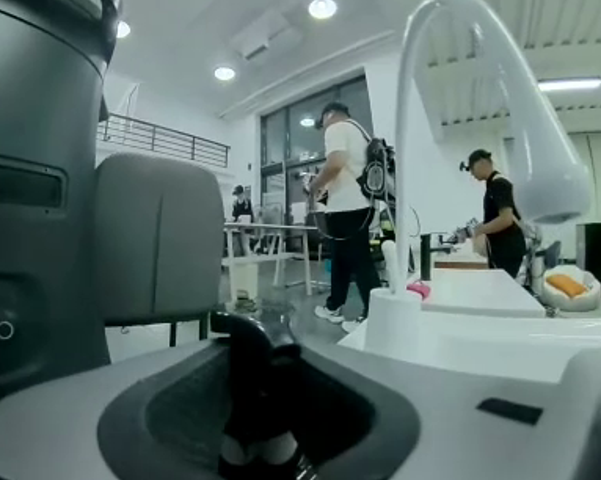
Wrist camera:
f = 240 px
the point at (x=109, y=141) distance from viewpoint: 3.60 meters.
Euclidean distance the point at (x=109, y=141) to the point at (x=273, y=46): 4.04 meters.
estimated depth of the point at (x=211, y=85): 5.06 meters.
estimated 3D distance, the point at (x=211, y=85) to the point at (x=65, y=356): 6.68 meters.
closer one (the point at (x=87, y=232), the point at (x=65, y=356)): The point at (x=65, y=356).
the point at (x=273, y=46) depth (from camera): 4.07 meters.
